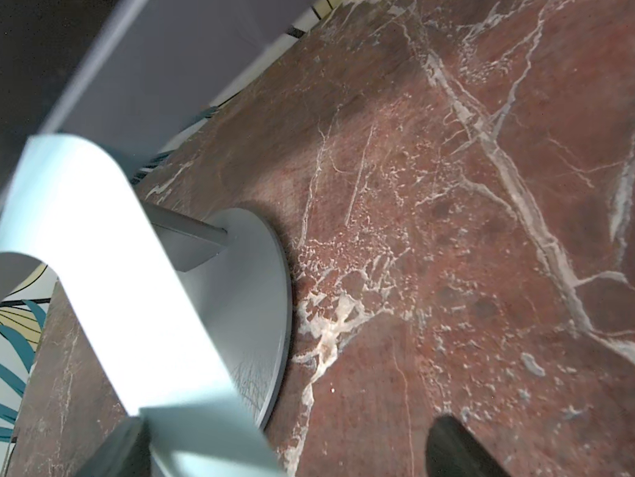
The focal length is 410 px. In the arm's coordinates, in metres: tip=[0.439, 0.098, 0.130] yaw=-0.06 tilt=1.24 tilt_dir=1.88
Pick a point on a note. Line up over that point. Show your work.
Note: pixel (129, 299)
Spot straight below the gripper: (288, 435)
Error right in the picture ≈ 0.003 m
Error up in the picture ≈ 0.018 m
Picture right, in the arm's axes = (cos(yaw), sin(yaw)) = (cos(-0.06), sin(-0.06)) = (0.998, -0.060)
Picture up, in the arm's axes = (-sin(yaw), cos(yaw)) = (0.060, 0.998)
Move = error right × picture right + error up × picture up = 0.003 × (0.998, -0.060) + 0.018 × (0.060, 0.998) = (0.004, 0.018) m
New position = tip + move = (0.439, 0.098) + (0.004, 0.018) = (0.443, 0.116) m
Distance to move = √(0.004² + 0.018²) = 0.018 m
Lined up already (within 0.02 m)? 0.018 < 0.02, so yes
